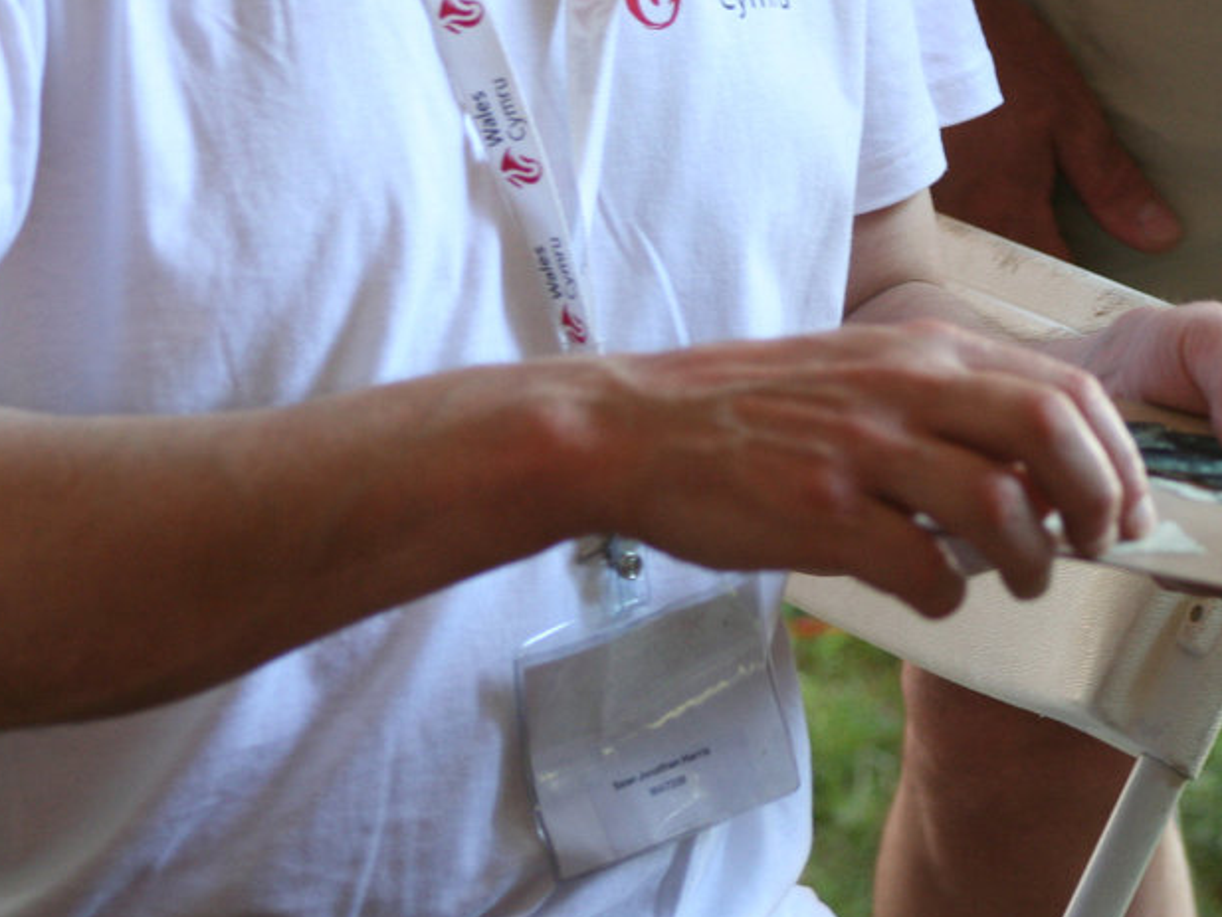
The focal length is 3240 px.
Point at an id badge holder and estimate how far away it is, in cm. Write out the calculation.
Pixel: (650, 723)
Edges: (549, 844), (751, 589)
Apparent size = √((751 − 549)² + (844 − 589)²) = 325 px
Real size ≈ 11.5 cm
Distance from the camera = focal length × real size ÷ apparent size = 3240 × 11.5 ÷ 325 = 114.6 cm
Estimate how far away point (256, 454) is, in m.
0.992
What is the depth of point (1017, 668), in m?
1.271
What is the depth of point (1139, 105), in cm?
154.8
